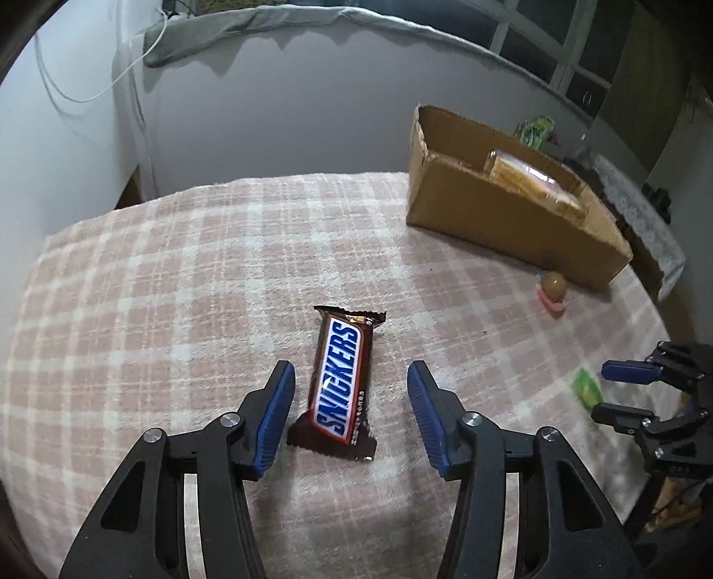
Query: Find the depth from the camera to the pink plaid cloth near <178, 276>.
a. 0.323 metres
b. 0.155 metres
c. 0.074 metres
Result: b
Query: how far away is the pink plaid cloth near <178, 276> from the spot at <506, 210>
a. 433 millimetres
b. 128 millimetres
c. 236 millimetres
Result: c
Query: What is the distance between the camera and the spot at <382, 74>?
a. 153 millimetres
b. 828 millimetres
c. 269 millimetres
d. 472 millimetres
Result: d
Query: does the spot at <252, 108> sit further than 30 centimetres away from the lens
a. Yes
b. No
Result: a
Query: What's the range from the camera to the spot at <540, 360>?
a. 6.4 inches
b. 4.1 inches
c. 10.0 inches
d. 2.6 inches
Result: a
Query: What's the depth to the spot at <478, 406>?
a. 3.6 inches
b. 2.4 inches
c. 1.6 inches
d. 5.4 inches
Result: d
